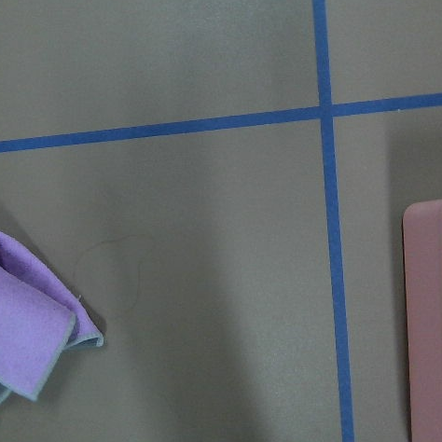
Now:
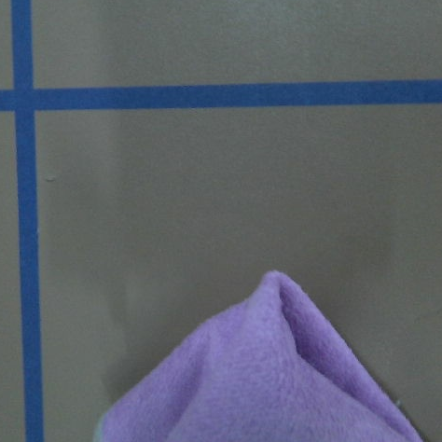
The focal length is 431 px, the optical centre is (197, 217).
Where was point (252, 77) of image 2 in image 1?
out of view
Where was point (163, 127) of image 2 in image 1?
out of view
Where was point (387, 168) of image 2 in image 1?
[58, 177]
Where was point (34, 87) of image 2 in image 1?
out of view
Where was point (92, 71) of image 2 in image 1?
out of view
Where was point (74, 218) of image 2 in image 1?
out of view
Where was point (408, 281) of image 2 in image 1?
[75, 232]
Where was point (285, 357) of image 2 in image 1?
out of view
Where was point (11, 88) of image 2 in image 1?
out of view
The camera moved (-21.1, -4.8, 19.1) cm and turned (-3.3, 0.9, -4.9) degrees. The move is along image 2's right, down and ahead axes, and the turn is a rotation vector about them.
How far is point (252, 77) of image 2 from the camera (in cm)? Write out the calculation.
In image 1: out of view, so can't triangulate
Estimated depth ≈ 19.4 cm
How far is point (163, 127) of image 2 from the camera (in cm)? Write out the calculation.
In image 1: out of view, so can't triangulate
Estimated depth ≈ 20.0 cm
